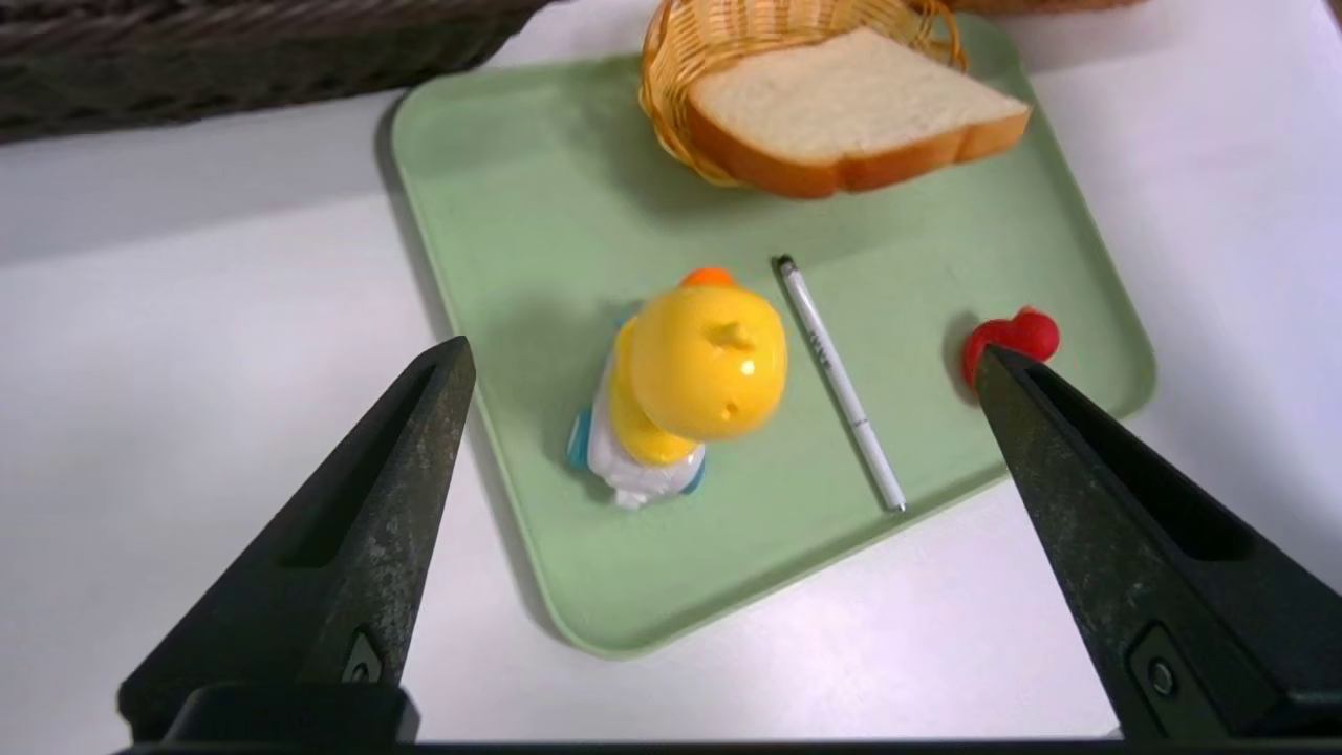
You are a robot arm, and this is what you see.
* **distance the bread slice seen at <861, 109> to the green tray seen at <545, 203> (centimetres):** 15
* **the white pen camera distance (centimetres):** 33
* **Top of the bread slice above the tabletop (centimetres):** 9
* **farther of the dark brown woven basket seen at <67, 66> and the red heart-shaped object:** red heart-shaped object
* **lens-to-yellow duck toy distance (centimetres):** 20
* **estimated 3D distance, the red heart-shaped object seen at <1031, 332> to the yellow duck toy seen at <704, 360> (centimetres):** 22
